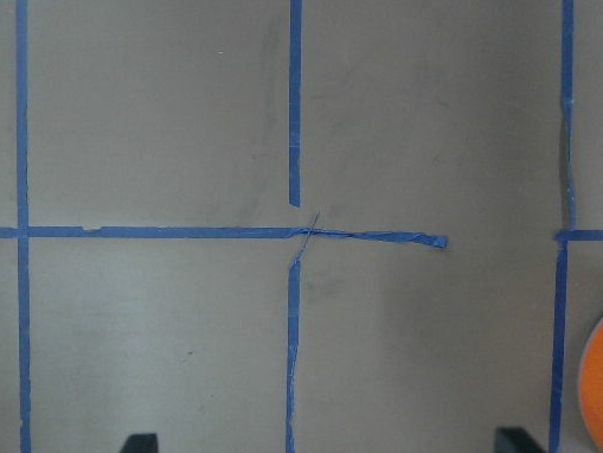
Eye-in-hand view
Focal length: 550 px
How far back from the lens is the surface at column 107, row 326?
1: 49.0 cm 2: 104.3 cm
1
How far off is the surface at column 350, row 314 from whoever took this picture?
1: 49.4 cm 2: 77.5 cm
1
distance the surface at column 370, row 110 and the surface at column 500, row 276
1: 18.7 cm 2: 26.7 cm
1
